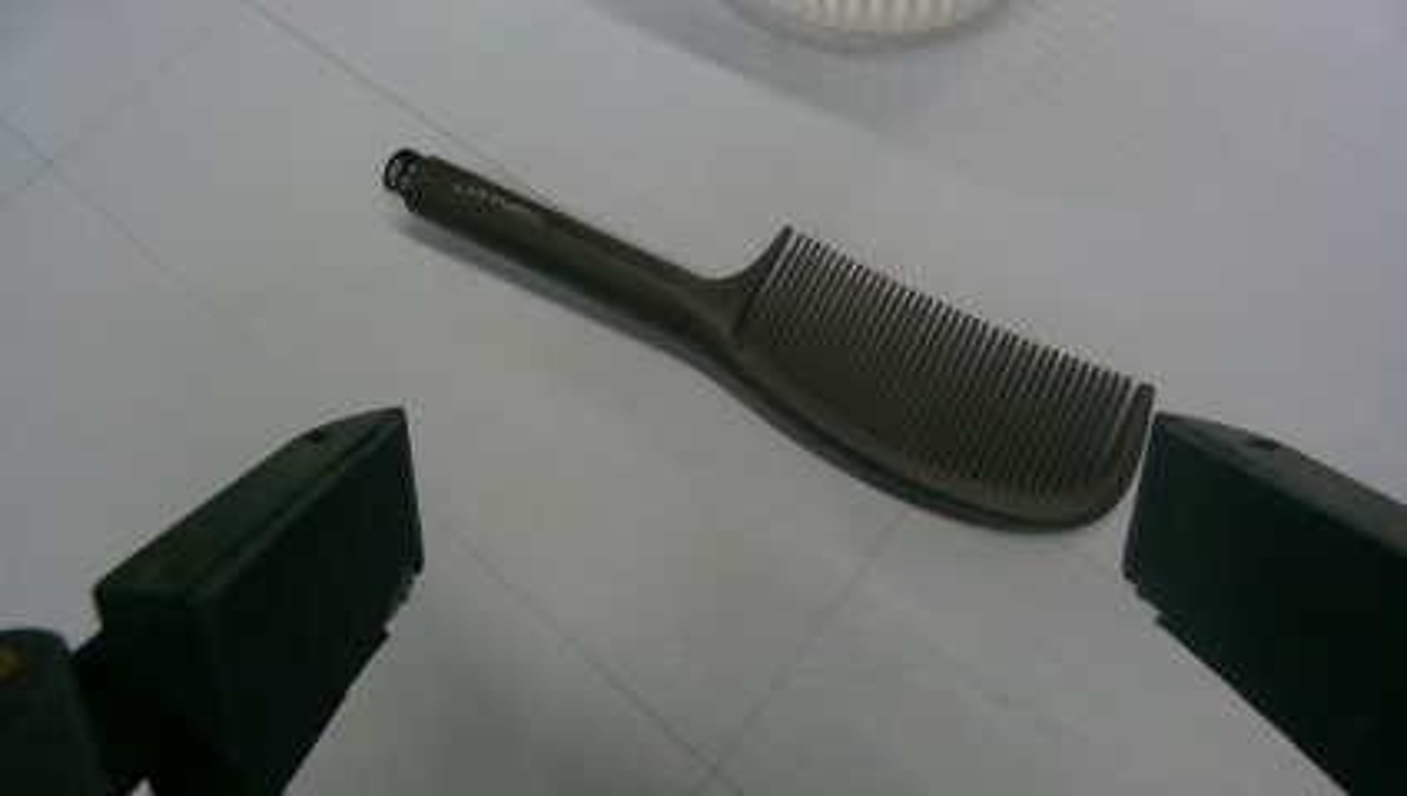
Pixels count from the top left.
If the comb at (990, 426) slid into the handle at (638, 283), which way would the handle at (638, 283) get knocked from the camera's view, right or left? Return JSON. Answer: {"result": "left"}
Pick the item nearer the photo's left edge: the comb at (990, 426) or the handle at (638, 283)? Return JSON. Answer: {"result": "the handle"}
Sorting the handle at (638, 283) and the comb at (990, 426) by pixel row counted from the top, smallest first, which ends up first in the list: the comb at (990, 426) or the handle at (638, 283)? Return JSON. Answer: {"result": "the handle"}
